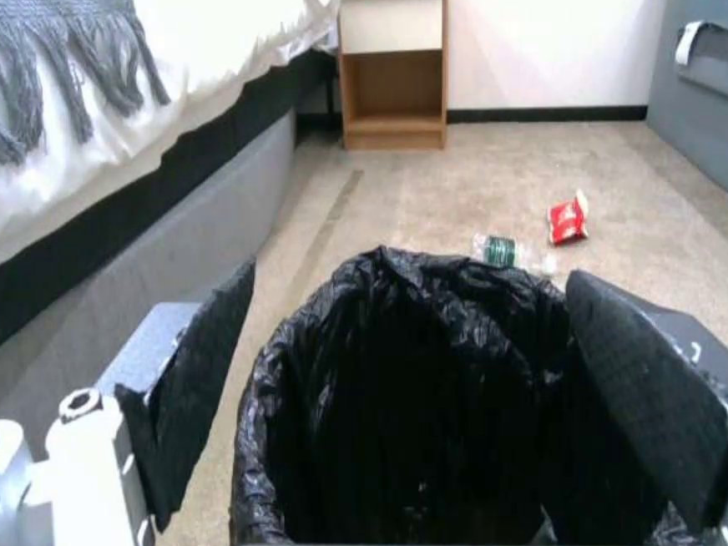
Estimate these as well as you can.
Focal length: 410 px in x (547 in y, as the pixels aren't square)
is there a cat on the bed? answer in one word no
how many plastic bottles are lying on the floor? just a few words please one bottle
How far off is pixel <185, 50> from whoever took this picture? ~643 mm.
What distance is there between the trash bin seen at <412, 399> and pixel <254, 507>? ~197 mm.
Does the trash bin seen at <412, 399> lie beyond 900 mm of the camera? (Y/N) N.
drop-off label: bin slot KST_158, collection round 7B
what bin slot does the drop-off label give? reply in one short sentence the bin slot is KST_158.
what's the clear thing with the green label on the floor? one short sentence it's a plastic bottle.
